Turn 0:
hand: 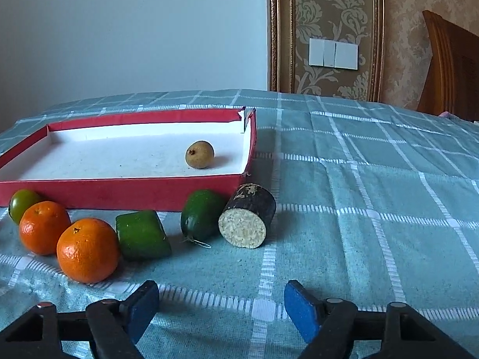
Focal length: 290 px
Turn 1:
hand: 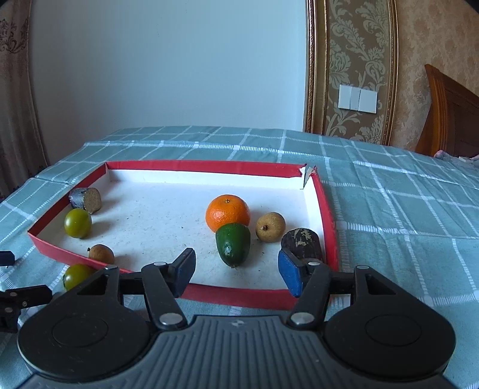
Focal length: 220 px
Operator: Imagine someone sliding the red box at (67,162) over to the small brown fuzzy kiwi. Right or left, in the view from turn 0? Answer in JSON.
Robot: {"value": "right"}
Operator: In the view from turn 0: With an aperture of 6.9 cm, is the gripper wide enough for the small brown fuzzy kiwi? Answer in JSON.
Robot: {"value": true}
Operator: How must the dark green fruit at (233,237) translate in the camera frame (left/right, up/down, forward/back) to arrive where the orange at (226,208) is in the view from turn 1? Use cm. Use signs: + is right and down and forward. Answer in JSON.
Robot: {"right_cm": -0.7, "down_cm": -2.3, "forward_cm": 2.2}
